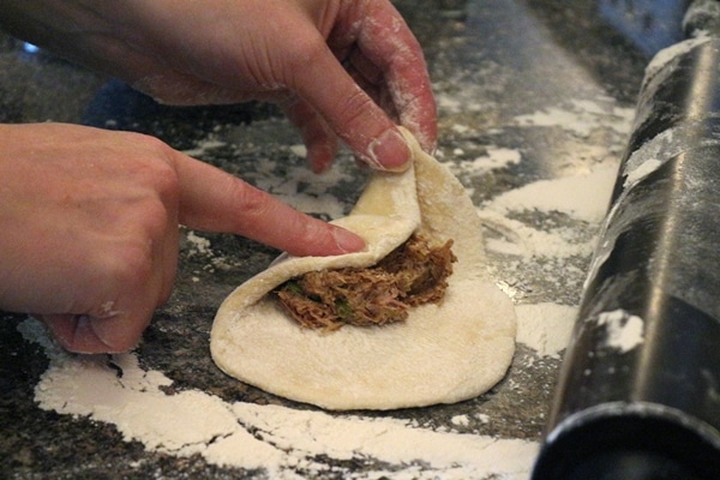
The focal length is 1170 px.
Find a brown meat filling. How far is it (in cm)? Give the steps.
Location: (371, 288)
Opposite edges: (287, 310), (455, 259)
Size in pixels = sqrt((455 - 287)**2 + (310 - 259)**2) = 176 px
Physical size ~ 6.7 cm
Depth = focal length * physical size / size in pixels = 1170 * 6.7 / 176 = 44.5 cm
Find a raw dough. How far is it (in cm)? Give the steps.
Location: (383, 352)
Opposite edges: (234, 376), (484, 263)
Size in pixels = sqrt((484 - 234)**2 + (376 - 263)**2) = 274 px
Physical size ~ 10.4 cm
Depth = focal length * physical size / size in pixels = 1170 * 10.4 / 274 = 44.4 cm
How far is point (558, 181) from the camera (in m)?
0.572
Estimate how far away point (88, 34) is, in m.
0.532
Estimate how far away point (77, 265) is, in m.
0.391
